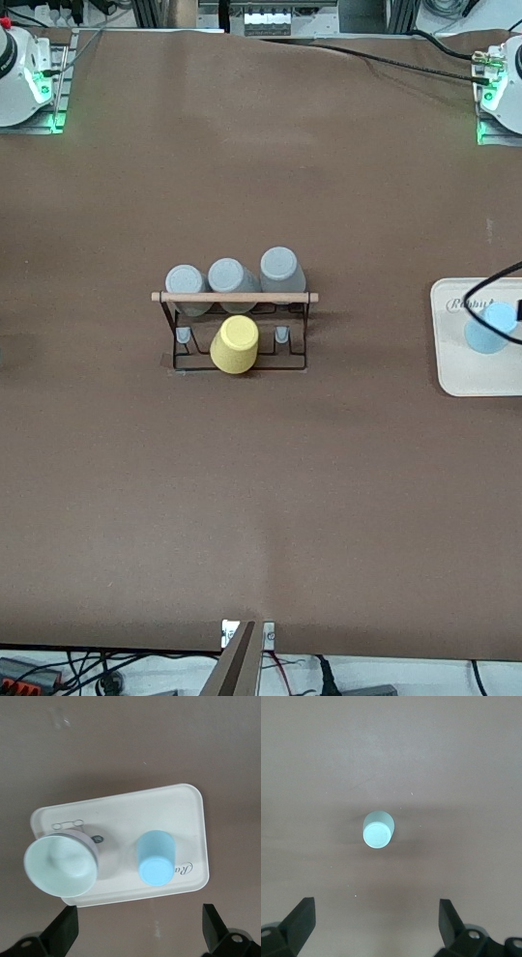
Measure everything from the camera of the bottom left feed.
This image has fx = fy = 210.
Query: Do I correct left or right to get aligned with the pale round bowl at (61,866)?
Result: left
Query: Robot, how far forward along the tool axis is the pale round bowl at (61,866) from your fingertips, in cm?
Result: about 23.1 centimetres
